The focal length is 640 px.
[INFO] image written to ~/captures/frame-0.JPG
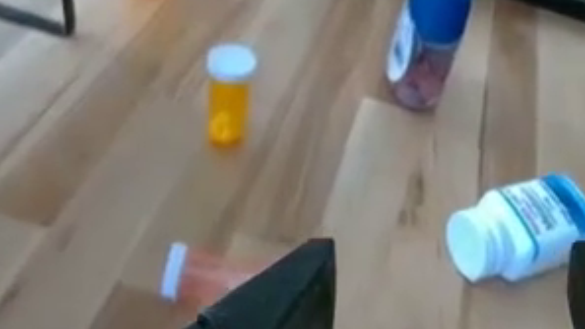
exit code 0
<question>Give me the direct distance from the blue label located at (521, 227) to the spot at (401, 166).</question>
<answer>About 9.9 centimeters apart.</answer>
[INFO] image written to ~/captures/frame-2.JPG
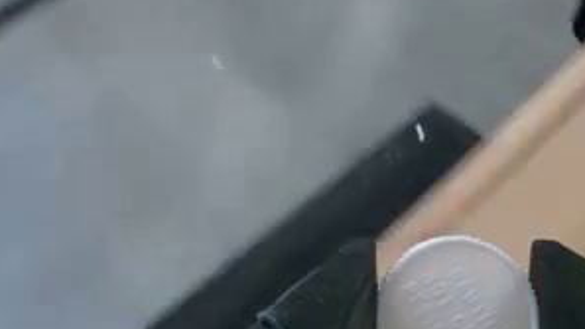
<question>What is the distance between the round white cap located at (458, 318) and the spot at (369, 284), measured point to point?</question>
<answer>Around 1.6 centimeters, point to point.</answer>
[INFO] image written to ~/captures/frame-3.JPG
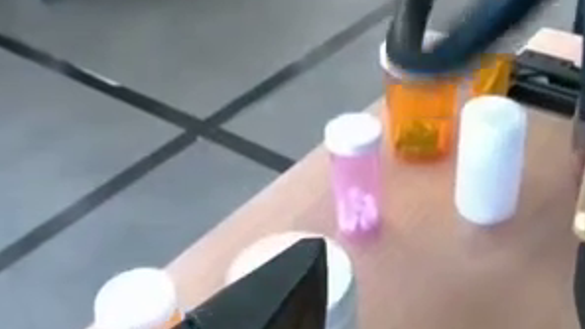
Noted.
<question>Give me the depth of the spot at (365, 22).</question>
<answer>Around 265.4 centimeters.</answer>
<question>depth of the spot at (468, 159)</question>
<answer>About 30.6 centimeters from the camera.</answer>
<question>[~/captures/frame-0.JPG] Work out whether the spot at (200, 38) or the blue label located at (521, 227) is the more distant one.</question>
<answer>Probably the spot at (200, 38).</answer>
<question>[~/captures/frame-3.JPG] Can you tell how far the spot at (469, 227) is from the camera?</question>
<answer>About 32.1 centimeters from the camera.</answer>
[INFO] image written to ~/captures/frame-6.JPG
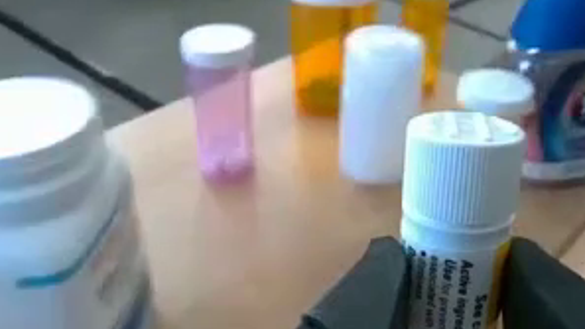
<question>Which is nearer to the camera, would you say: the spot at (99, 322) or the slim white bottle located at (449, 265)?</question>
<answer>The slim white bottle located at (449, 265), I think.</answer>
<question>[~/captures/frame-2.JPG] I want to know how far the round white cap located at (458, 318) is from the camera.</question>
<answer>It's roughly 9.3 centimeters from the lens.</answer>
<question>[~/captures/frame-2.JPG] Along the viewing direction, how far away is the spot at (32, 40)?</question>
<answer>That's 159.4 centimeters.</answer>
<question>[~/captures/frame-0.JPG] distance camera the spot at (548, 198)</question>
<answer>36.1 centimeters.</answer>
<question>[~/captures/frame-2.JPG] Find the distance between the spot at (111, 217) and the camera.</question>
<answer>Maybe 135.2 centimeters.</answer>
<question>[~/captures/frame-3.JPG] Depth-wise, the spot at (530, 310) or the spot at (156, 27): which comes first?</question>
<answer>the spot at (530, 310)</answer>
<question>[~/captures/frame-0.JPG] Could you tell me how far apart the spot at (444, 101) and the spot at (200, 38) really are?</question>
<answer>Roughly 18.5 centimeters.</answer>
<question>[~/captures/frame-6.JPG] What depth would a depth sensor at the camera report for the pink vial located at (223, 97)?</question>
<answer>Roughly 25.8 centimeters.</answer>
